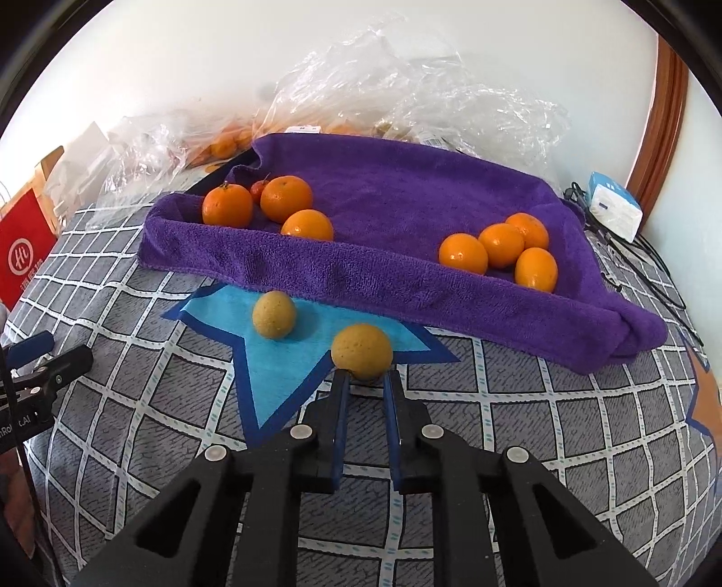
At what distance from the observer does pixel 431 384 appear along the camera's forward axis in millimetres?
131

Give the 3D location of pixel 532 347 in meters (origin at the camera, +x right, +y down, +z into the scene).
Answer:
(0.096, 0.023, 0.139)

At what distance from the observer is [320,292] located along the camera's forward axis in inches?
5.97

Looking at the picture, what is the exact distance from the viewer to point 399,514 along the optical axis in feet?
0.290

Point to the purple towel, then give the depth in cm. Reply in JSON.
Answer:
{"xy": [406, 203], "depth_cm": 23.2}

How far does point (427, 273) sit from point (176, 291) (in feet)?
0.533

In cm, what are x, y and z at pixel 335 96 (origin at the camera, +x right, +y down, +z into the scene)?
(-4.6, -30.1, 31.2)

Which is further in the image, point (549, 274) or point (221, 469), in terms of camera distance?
point (549, 274)

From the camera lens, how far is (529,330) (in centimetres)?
13.4

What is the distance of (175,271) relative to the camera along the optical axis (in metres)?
0.169

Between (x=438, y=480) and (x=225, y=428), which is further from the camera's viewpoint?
(x=225, y=428)

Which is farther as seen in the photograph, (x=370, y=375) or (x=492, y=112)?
(x=492, y=112)

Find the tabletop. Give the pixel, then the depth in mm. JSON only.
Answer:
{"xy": [564, 420], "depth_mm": 114}

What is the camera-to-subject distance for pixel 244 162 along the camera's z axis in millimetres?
239

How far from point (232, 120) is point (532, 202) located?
413 millimetres

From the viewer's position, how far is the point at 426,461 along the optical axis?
7.0 cm

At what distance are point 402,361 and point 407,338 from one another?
0.047 feet

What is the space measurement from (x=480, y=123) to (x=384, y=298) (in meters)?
0.326

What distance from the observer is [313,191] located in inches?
9.38
